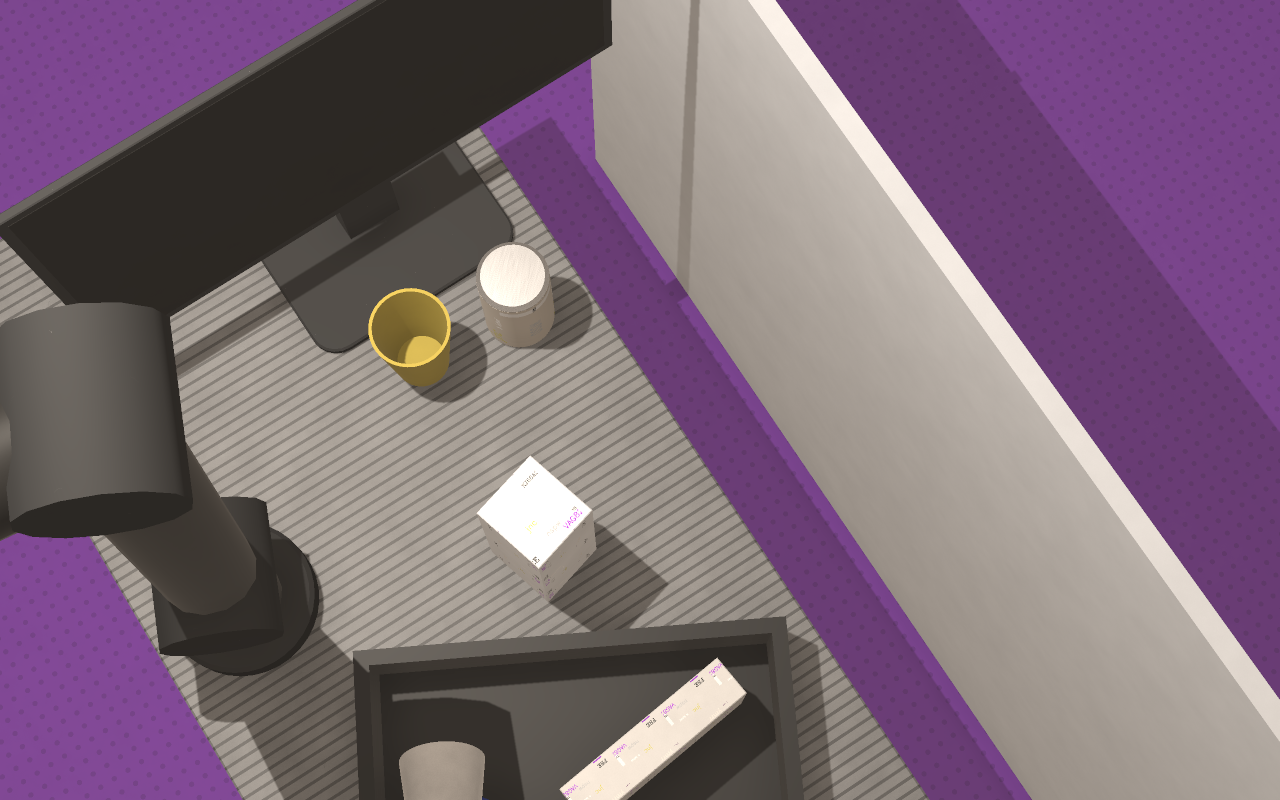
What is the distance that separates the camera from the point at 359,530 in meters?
1.80

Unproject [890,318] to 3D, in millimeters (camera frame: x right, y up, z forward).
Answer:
(236, 77, 1838)

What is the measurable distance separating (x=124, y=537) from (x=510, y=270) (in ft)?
1.80

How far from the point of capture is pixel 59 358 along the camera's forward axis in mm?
1105

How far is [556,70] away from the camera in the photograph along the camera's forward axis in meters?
1.78

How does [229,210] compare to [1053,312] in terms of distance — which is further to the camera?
[1053,312]

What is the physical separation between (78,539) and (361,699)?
98.8cm

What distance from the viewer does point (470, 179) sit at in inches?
74.00

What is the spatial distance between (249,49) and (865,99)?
860 mm

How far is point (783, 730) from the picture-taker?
66.35 inches

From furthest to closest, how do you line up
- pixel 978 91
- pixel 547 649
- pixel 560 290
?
pixel 978 91 > pixel 560 290 > pixel 547 649

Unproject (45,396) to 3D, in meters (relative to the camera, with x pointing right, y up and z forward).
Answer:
(-0.335, 0.002, 1.100)

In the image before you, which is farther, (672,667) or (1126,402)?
(1126,402)

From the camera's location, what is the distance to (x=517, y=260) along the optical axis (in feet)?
5.71

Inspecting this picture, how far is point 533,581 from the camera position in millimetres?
1731

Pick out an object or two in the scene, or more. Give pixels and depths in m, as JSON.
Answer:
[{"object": "monitor", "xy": [313, 166], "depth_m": 1.646}, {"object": "can", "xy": [516, 294], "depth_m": 1.734}]

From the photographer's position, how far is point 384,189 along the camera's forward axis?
1.81m

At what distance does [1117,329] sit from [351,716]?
51.32 inches
